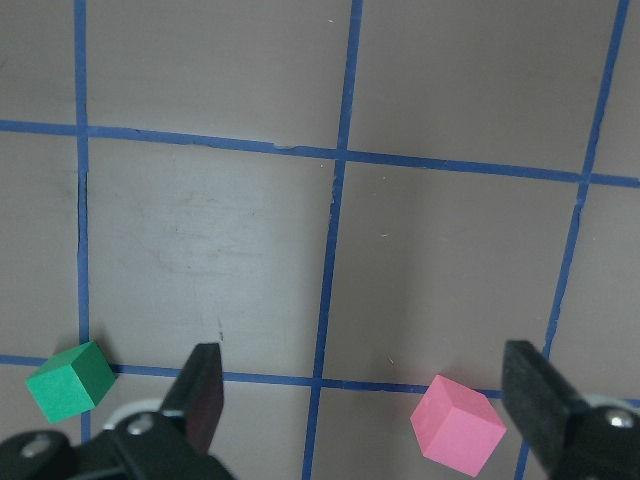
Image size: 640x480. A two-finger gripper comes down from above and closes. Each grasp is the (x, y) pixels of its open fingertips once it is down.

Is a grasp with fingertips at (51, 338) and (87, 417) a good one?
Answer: Yes

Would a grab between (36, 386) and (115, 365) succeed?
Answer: Yes

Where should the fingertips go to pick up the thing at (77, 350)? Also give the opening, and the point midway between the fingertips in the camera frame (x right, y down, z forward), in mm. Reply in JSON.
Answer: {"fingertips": [[35, 364], [119, 384]], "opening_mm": 82, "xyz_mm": [-246, 134, 458]}

